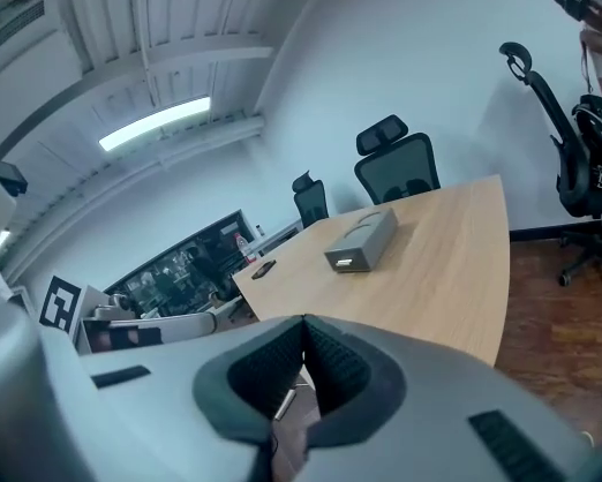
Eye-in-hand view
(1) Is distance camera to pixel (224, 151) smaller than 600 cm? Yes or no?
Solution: yes
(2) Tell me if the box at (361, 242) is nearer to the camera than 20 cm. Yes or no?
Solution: no
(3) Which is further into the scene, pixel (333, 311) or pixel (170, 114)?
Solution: pixel (170, 114)
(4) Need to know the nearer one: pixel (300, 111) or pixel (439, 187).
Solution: pixel (439, 187)
